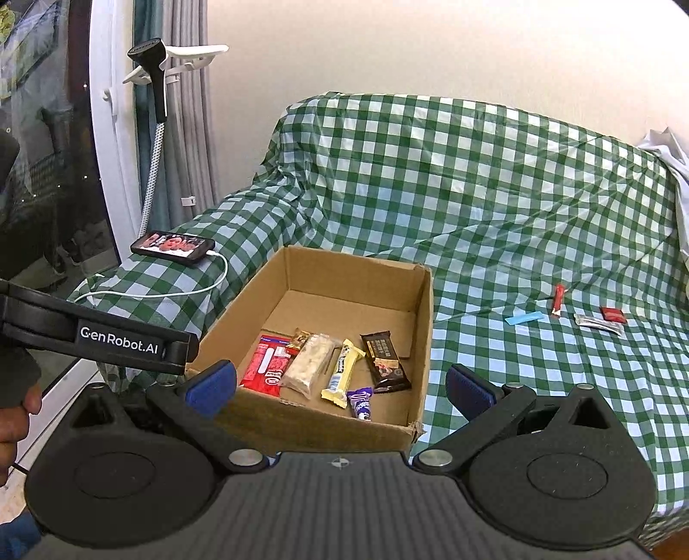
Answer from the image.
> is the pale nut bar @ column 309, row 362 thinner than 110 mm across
yes
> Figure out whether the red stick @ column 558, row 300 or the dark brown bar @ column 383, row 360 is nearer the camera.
the dark brown bar
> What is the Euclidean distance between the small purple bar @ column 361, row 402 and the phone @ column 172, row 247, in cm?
39.5 cm
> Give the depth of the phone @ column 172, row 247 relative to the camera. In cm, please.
49.7 cm
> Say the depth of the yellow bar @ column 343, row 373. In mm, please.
436 mm
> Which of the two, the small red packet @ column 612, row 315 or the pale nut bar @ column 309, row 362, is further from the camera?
the small red packet
